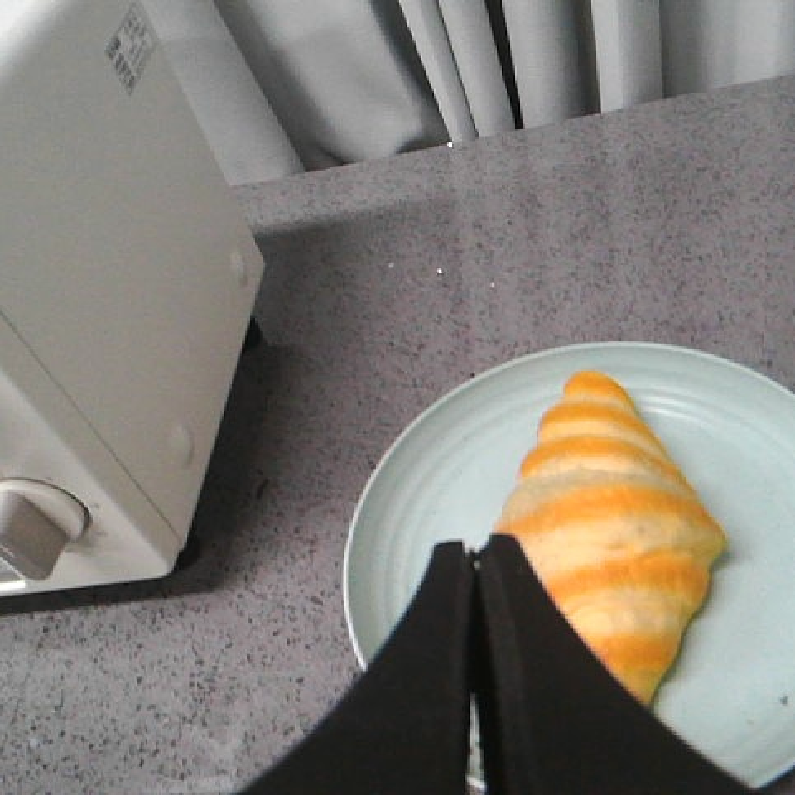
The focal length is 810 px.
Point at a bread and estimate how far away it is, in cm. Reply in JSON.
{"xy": [616, 534], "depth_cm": 27.6}
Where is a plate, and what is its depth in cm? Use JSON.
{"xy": [785, 641], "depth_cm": 28.4}
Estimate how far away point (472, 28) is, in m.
0.539
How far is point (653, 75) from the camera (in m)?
0.569
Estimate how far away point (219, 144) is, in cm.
59.1
